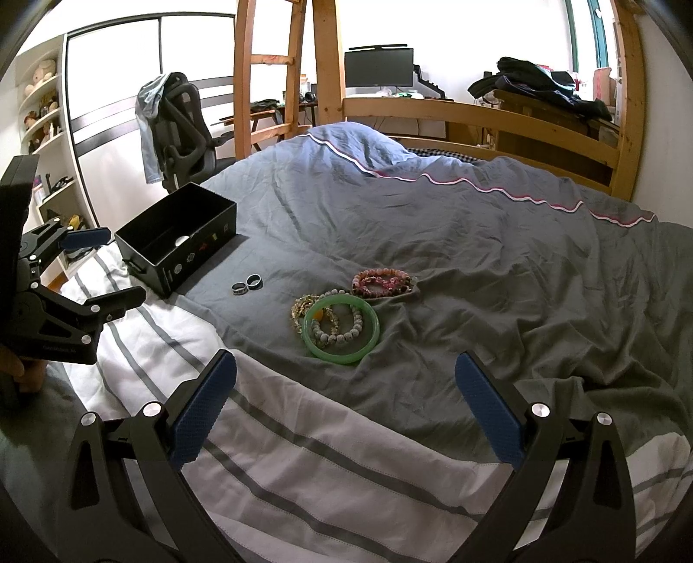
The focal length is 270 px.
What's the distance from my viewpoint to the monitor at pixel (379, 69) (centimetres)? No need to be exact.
about 148 centimetres

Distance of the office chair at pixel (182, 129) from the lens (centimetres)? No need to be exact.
about 111 centimetres

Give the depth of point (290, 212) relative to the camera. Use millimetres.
about 440 millimetres

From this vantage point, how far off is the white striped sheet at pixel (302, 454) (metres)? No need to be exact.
about 0.16 metres

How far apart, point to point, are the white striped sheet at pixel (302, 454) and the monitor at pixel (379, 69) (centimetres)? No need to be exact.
about 212 centimetres

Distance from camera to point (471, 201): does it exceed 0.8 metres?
nope

